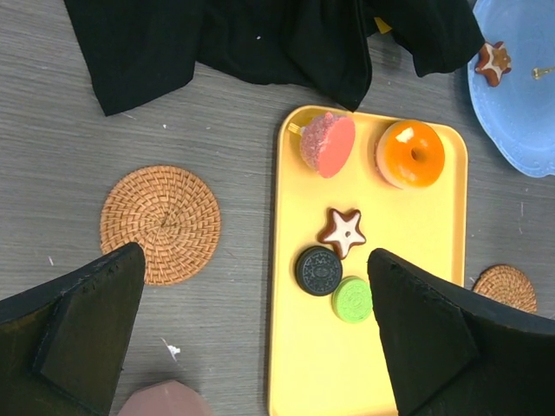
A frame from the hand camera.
Of the two sideways gaps around the woven coaster @ (161, 207), is the gap to the left border the smaller one?
Answer:
yes
To grab the star cookie @ (340, 234), should the gripper head right or left in the camera's view?
Answer:
right
